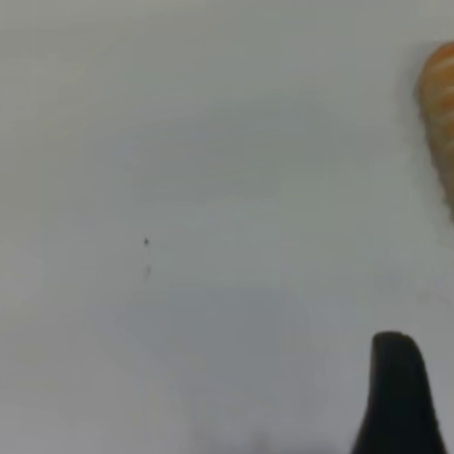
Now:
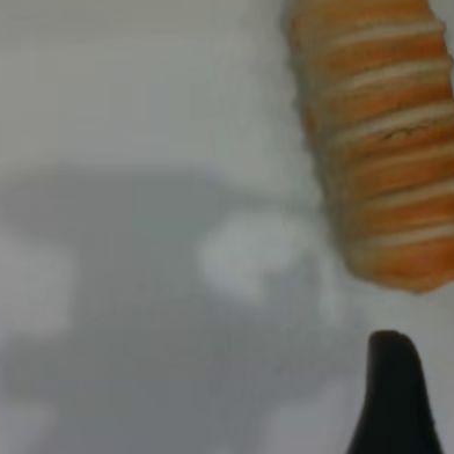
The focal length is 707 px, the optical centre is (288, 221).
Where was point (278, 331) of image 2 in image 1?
[417, 275]
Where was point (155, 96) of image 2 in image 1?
[339, 137]
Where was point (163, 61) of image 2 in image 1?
[344, 118]
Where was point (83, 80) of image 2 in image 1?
[299, 129]
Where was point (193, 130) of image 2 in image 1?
[361, 155]
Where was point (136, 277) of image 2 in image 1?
[327, 238]
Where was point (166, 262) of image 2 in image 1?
[345, 230]
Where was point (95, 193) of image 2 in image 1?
[304, 190]
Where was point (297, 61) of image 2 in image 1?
[424, 113]
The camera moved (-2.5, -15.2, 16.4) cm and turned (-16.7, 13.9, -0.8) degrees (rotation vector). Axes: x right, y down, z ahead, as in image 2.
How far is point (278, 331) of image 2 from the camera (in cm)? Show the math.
Match in image 1: (417, 275)
Lens distortion: small
Without the rotation = (417, 275) rotated by (16.7, -13.9, 0.8) degrees = (244, 67)
Shift in y = 67 - 331 = -264 px
Pixels from centre = 67 - 221 = -154 px
Depth = (focal length × move down - pixels from centre × move ahead) / shift = (707 × (-15.2) - (-154) × 16.4) / (-264) = (-10746.4 - (-2525.6)) / (-264) = -8220.8 / (-264) = 31.1 cm
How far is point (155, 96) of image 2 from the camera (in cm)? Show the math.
Match in image 1: (339, 137)
Lens distortion: small
Without the rotation = (339, 137) rotated by (16.7, -13.9, 0.8) degrees = (165, -90)
Shift in y = -90 - 96 = -186 px
Pixels from centre = -90 - 221 = -311 px
Depth = (focal length × move down - pixels from centre × move ahead) / shift = (707 × (-15.2) - (-311) × 16.4) / (-186) = (-10746.4 - (-5100.4)) / (-186) = -5646 / (-186) = 30.4 cm
